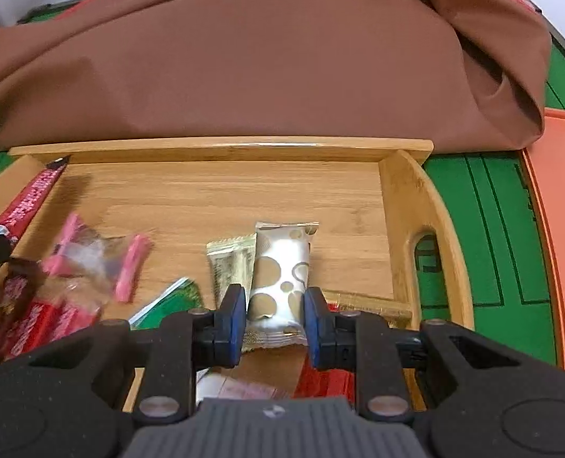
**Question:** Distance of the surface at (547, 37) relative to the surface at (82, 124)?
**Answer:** 46.8 cm.

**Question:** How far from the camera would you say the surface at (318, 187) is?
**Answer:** 28.4 cm.

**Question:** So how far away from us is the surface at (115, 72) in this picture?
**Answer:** 30.2 cm.

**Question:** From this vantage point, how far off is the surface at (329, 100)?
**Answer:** 30.6 cm.

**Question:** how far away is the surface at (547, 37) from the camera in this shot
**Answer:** 30.3 cm.

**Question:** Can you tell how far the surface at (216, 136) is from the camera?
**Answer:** 30.5 cm.

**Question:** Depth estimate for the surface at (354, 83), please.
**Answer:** 31.0 cm.

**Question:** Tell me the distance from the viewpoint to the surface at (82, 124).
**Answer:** 30.8 cm.

